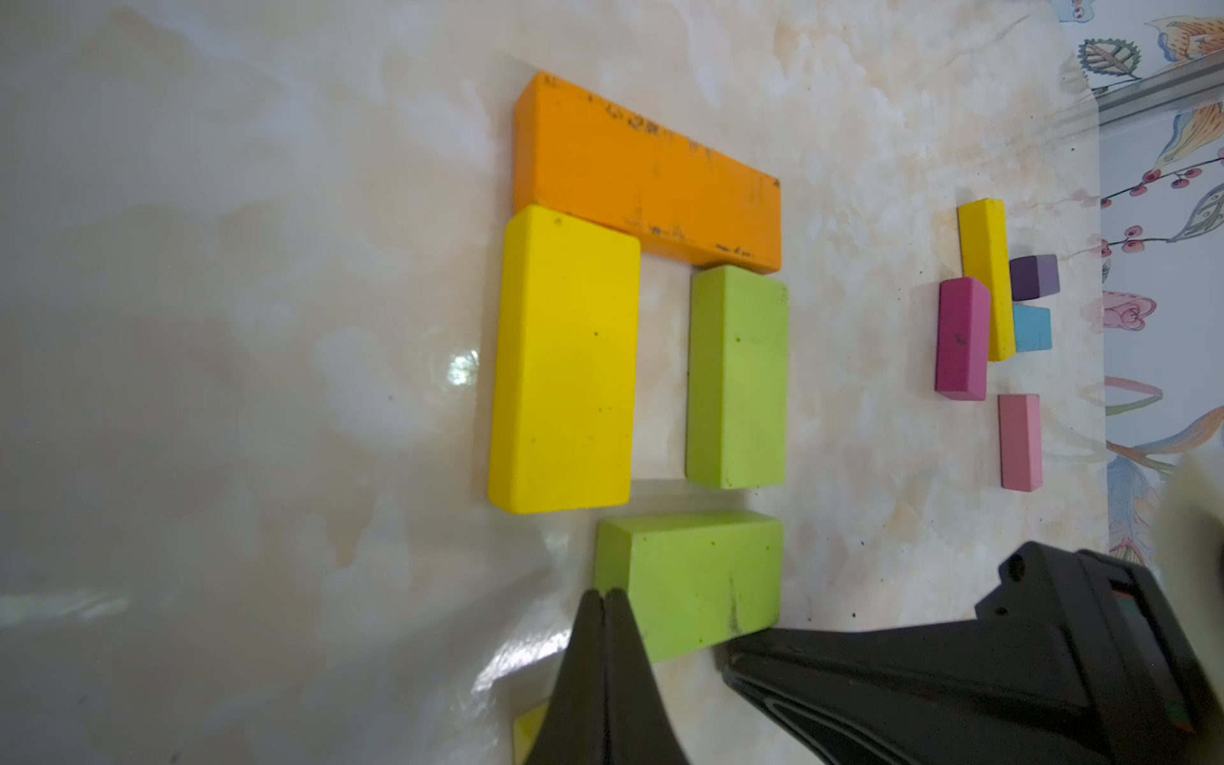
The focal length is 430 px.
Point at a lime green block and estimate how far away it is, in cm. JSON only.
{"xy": [737, 378], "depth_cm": 12.3}
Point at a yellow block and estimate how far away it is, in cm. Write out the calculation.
Position in the image: (563, 361)
Edges: (558, 511), (573, 217)
Apparent size = sqrt((573 - 558)^2 + (511 - 217)^2) = 294 px
Actual size: about 6.0 cm
Distance from the camera = focal length * actual size / apparent size = 430 * 6.0 / 294 = 8.8 cm
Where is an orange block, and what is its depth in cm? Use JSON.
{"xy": [646, 173], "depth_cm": 10.7}
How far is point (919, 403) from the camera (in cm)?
22.5
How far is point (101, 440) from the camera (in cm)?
6.5
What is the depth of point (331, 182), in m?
0.082
